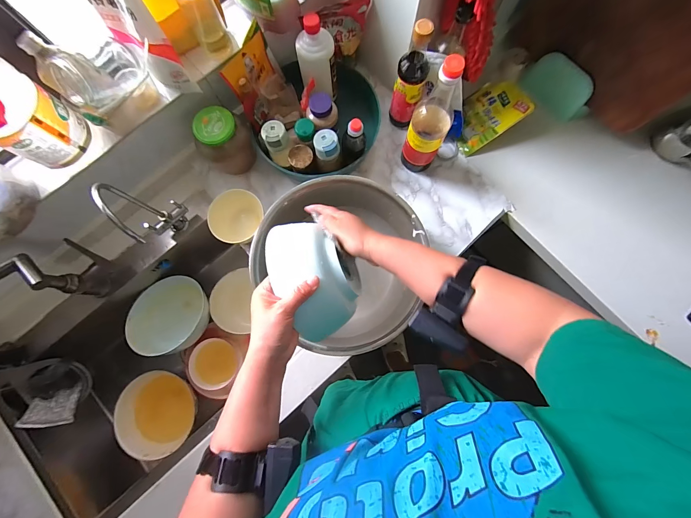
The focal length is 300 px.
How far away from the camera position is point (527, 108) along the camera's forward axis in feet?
2.225

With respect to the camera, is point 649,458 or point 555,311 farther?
point 555,311

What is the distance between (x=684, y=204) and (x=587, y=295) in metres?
0.324

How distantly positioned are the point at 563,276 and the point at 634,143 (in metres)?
0.375

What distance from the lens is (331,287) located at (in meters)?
0.422

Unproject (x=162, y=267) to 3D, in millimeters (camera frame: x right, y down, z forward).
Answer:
(-444, 20, 734)

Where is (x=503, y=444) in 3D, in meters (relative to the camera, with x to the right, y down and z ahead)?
(0.117, 0.138, 0.225)

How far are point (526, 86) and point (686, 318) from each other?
640mm

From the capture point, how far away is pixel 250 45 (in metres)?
0.577

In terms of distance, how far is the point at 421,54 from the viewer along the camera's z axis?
1.845ft

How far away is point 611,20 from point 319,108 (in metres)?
0.603

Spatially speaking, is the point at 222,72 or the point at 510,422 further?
the point at 222,72

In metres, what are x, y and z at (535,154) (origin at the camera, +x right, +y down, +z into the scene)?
(0.490, -0.268, 0.778)

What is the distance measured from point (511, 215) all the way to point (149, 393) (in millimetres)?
1056

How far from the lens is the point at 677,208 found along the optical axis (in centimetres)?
71.0

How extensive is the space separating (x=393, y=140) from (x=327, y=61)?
227 mm

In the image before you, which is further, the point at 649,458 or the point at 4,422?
the point at 4,422

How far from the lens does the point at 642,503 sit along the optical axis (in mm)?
174

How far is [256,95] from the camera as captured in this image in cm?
61.0

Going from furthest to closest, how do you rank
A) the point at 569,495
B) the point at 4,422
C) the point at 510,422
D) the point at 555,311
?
the point at 4,422, the point at 555,311, the point at 510,422, the point at 569,495

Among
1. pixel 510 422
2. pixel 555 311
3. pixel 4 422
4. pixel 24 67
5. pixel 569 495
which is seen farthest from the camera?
pixel 4 422

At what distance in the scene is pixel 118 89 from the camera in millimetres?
543

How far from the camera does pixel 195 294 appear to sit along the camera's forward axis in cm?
79.4
